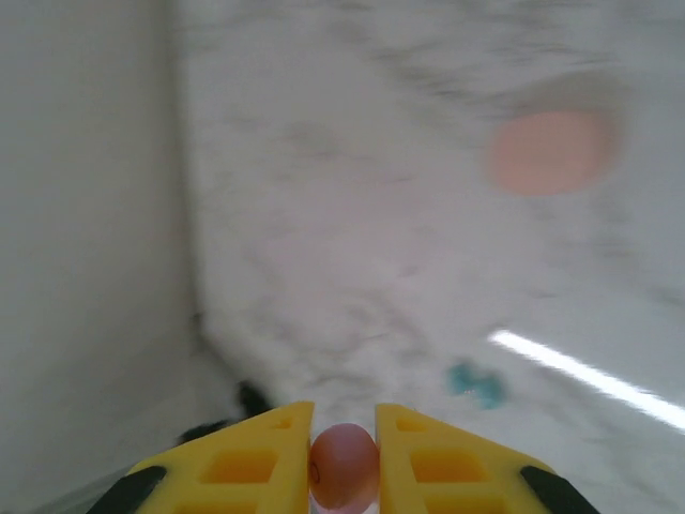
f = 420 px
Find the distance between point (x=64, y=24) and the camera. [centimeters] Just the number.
55.8
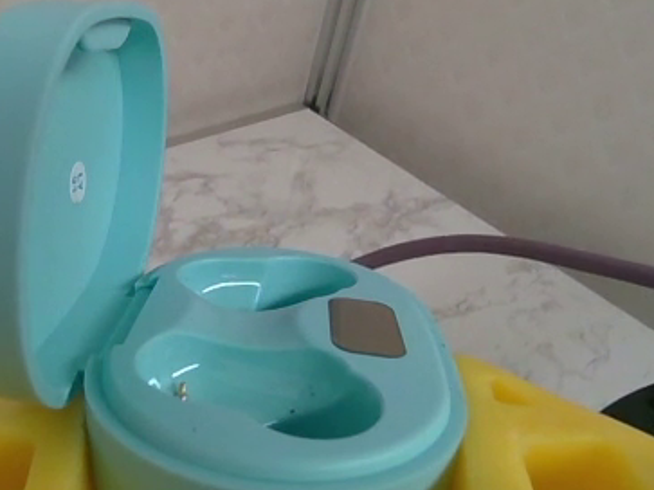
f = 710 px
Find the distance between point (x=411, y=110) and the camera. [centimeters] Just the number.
91.6
